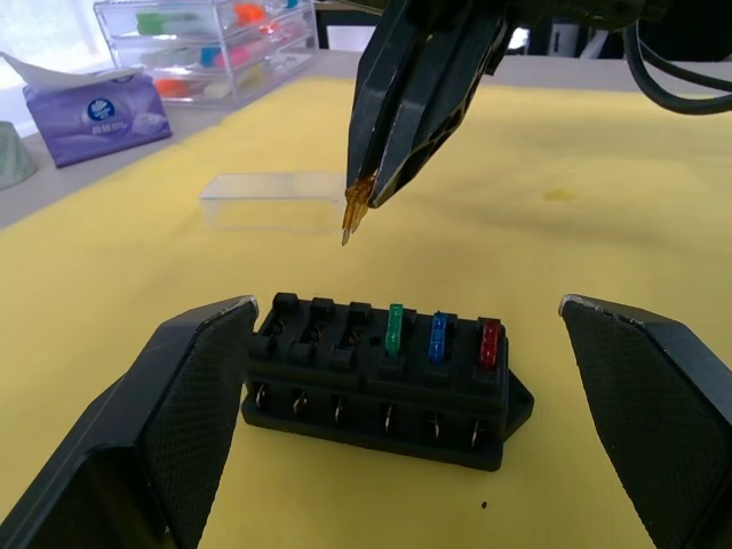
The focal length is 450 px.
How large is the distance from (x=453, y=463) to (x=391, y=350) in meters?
0.04

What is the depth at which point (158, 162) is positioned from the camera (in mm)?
384

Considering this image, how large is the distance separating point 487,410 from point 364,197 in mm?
77

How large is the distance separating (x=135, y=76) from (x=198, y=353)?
47.6 cm

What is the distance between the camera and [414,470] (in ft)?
0.49

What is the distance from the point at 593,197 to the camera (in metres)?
0.29

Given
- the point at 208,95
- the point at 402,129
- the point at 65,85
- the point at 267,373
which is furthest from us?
the point at 208,95

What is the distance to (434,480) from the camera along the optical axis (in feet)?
0.48

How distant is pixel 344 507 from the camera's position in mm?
142

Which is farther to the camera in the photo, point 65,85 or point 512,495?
point 65,85

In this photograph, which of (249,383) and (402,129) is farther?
(249,383)

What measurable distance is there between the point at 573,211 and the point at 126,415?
0.28 meters

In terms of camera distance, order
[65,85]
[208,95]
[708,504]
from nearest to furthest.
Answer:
[708,504]
[65,85]
[208,95]

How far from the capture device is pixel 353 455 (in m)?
0.16

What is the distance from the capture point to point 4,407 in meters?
0.18

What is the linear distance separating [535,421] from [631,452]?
9.4 centimetres

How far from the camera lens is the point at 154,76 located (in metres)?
0.56

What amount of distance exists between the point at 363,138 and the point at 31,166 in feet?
1.46

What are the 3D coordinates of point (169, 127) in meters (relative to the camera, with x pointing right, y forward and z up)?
(-0.215, 0.485, 0.159)

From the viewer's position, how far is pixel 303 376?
15.6 centimetres

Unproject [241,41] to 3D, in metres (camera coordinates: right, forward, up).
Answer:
(-0.156, 0.551, 0.287)

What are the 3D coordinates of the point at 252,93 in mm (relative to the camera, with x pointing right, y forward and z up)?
(-150, 580, 234)

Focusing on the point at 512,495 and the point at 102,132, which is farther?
the point at 102,132
